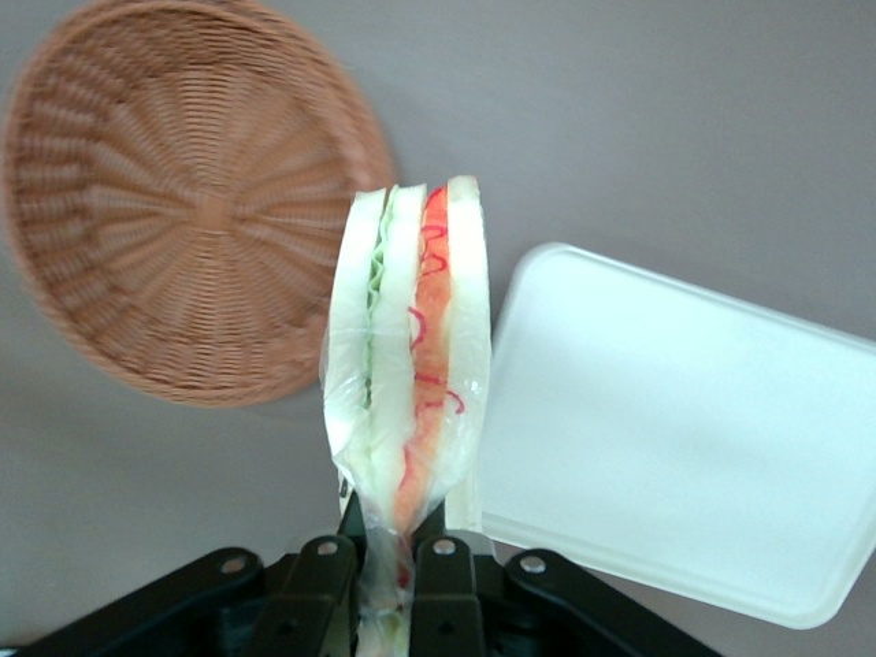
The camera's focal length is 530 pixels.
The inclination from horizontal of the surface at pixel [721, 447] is 0°.
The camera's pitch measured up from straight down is 12°.
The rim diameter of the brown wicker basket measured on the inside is 27.3 cm.
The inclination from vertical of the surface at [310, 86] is 28°.
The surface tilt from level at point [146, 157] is 2°.
